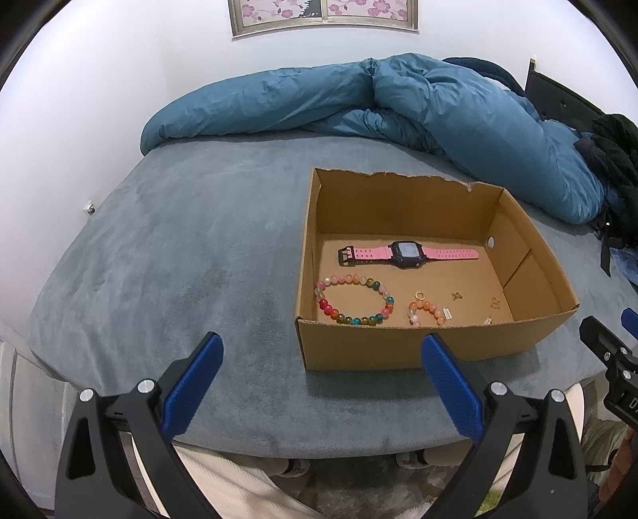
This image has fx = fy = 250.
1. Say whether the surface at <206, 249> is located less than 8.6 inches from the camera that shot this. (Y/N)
N
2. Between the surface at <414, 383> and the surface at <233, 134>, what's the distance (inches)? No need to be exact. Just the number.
32
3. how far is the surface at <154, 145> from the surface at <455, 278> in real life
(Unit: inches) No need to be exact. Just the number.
40
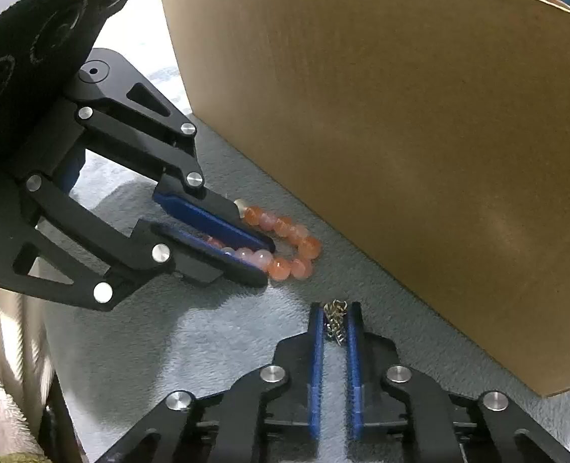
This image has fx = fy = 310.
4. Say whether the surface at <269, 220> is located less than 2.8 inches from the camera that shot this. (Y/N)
N
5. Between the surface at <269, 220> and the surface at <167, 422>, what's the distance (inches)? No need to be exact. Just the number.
4
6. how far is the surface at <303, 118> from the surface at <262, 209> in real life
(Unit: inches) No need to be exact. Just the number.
2
